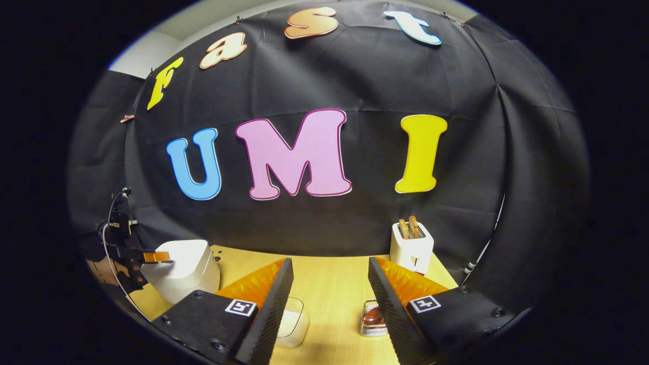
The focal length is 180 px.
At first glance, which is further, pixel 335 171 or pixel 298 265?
pixel 298 265

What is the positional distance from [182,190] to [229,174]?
11.77 inches

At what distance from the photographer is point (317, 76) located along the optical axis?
0.468 m

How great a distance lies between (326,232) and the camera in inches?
25.74

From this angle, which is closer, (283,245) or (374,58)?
(374,58)

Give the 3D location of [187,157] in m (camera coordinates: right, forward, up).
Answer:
(-0.565, 0.560, 0.120)

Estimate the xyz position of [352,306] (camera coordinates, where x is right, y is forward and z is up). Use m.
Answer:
(0.084, 0.393, -0.415)

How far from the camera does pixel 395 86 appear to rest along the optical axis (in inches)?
17.55

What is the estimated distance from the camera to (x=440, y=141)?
1.604 feet

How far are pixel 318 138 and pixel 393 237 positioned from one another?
1.580ft

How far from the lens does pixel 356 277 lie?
54.3 centimetres

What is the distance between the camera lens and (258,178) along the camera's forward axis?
0.578 m

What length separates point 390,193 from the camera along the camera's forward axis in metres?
0.577

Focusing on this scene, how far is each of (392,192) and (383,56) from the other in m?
0.537

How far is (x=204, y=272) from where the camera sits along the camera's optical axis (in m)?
0.377

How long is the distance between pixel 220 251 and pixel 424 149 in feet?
3.521

